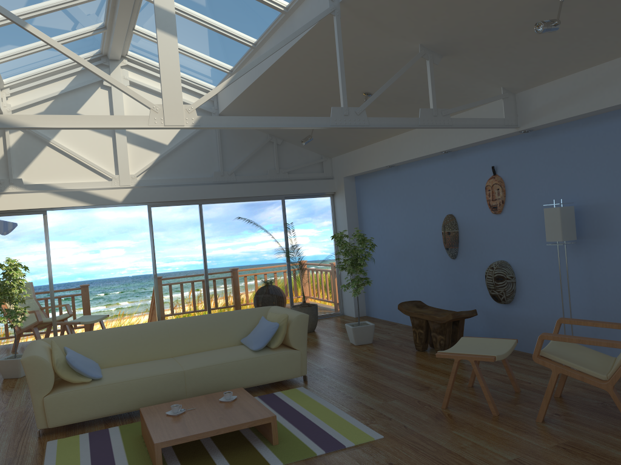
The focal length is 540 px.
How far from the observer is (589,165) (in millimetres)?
4642

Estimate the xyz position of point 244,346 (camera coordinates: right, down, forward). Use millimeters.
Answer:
(-637, 1106, 5205)

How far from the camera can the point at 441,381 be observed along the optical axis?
4760 mm

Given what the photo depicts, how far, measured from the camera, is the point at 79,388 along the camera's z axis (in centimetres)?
427

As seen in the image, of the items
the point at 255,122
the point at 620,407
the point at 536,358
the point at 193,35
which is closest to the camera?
the point at 620,407

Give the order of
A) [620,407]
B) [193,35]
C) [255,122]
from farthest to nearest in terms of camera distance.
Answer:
1. [193,35]
2. [255,122]
3. [620,407]

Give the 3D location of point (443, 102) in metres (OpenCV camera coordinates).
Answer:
(1.40, -1.37, 5.65)

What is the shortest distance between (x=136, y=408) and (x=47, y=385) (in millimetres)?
704

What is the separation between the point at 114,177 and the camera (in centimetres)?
734

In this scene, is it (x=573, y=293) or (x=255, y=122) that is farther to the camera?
(x=573, y=293)

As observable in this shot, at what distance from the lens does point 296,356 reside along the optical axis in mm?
5004

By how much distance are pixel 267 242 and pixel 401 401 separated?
432 cm

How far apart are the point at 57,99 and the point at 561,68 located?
6072mm

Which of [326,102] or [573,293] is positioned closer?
[573,293]

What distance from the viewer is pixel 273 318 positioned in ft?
17.0

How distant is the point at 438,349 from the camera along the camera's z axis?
5586 mm

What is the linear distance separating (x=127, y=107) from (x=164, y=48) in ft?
13.3

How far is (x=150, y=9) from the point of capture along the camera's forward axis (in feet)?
19.6

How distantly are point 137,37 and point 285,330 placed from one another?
4.30 metres

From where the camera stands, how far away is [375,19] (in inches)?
175

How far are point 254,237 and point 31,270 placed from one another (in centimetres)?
304

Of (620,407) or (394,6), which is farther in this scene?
(394,6)

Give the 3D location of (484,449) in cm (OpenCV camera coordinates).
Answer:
(107, 134, 331)
